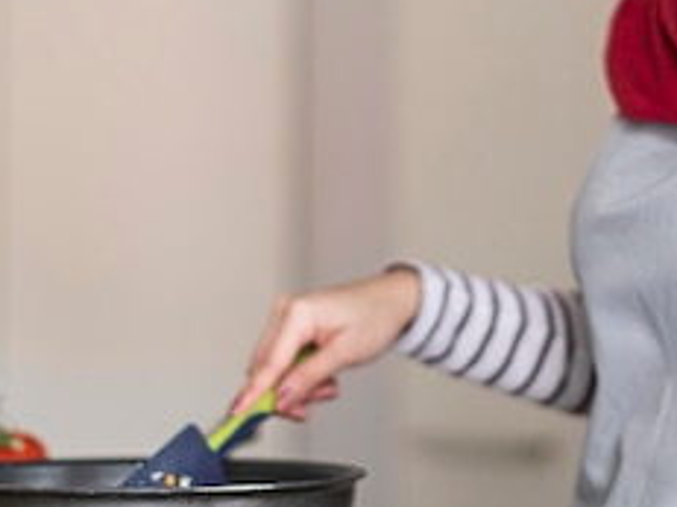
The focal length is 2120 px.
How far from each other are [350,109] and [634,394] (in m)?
1.53

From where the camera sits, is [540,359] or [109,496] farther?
[540,359]

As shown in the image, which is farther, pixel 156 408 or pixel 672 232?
pixel 156 408

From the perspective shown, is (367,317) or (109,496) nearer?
(109,496)

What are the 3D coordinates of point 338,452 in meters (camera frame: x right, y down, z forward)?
(0.00, 0.26, 2.80)

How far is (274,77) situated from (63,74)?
0.92ft

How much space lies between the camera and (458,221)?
2.59 metres

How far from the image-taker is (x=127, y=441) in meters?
2.87

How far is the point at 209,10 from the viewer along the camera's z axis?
2.87m

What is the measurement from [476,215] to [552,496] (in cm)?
36

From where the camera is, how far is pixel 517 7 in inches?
98.9

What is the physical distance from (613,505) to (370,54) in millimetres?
1551

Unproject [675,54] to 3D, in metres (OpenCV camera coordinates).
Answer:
(0.22, -0.13, 1.34)

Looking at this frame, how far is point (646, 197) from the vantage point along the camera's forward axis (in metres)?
1.27

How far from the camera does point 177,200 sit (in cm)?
288

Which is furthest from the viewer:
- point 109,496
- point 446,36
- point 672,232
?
point 446,36

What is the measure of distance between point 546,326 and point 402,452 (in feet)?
4.16

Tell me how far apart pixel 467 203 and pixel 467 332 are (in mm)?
1168

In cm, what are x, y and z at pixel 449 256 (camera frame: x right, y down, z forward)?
(14, 0, 262)

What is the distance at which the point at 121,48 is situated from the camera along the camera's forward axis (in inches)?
113

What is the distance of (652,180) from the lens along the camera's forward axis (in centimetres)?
131

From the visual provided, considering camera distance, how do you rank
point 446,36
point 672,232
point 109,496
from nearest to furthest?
point 109,496
point 672,232
point 446,36

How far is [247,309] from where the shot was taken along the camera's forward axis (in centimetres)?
288
